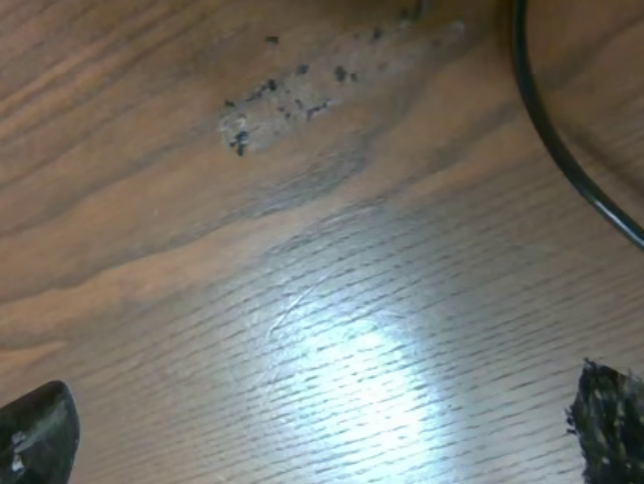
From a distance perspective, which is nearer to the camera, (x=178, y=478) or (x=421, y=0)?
(x=421, y=0)

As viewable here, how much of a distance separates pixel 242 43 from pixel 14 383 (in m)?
0.169

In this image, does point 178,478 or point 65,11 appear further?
point 178,478

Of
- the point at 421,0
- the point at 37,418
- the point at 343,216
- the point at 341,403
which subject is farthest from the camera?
the point at 341,403

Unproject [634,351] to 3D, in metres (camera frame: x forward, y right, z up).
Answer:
(0.176, 0.111, -0.039)

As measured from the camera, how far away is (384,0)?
0.149m

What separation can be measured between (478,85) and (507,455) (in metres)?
0.140

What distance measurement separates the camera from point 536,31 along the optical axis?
0.485 ft

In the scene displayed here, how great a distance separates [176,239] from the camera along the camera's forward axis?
179mm

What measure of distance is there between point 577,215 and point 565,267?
1.8cm

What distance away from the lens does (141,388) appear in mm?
201

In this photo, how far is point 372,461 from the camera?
7.91 inches

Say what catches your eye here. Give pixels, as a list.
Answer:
- thicker black wire (600, 207)

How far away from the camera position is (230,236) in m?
0.177

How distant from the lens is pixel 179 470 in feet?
0.697

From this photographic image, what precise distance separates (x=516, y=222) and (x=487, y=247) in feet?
0.040

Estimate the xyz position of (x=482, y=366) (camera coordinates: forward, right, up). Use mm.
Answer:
(183, 59, -46)

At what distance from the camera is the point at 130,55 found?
16.1 centimetres
